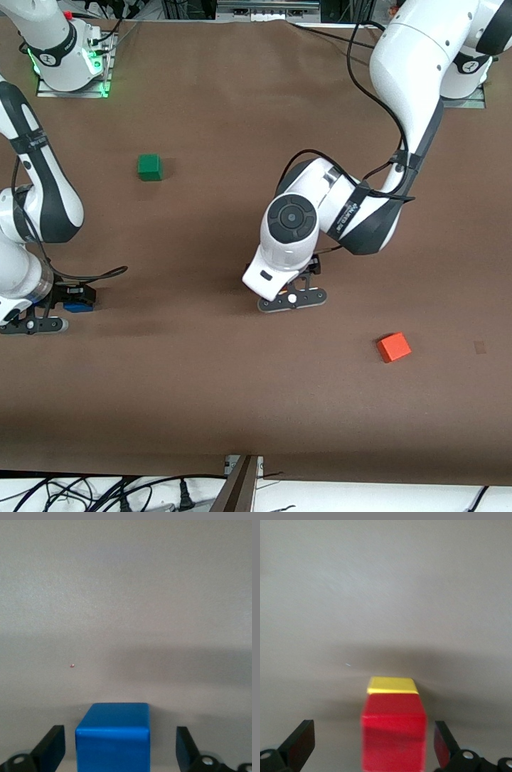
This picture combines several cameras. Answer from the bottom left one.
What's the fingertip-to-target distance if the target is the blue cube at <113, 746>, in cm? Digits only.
2.0
